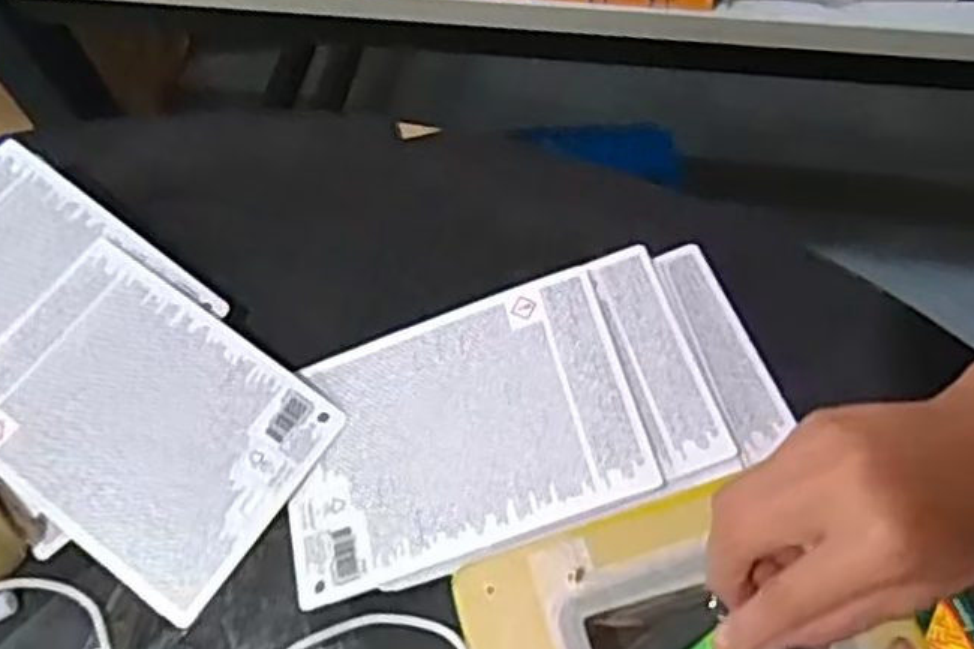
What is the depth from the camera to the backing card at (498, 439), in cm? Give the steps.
Opposite edges: (289, 512), (627, 383)
True span across the view: about 17.0 cm
Apparent span = sqrt((627 - 289)^2 + (512 - 383)^2) = 362 px
Focal length: about 960 px
Distance from the camera = focal length * true span / apparent span = 960 * 17.0 / 362 = 45.1 cm
